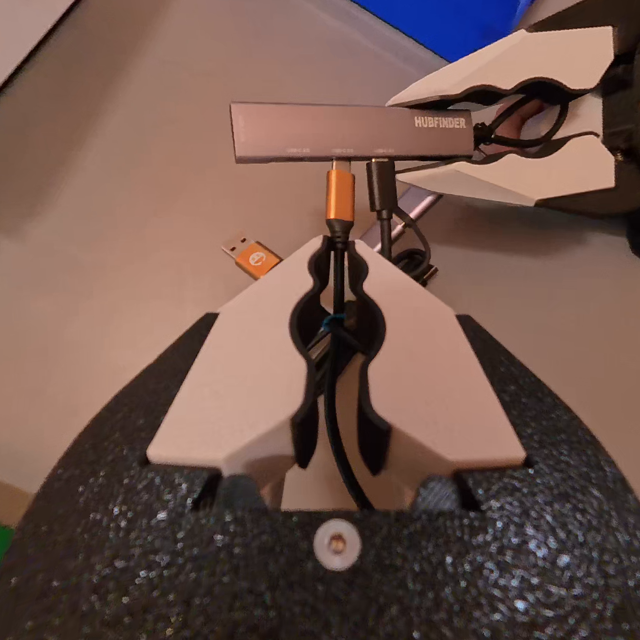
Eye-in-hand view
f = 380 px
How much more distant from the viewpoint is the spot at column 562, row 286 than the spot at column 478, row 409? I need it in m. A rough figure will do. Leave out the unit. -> 0.20
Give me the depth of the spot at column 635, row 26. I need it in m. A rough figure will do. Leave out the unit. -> 0.15
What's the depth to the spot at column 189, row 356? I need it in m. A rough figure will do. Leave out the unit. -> 0.09
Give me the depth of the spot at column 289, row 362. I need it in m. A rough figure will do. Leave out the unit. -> 0.08
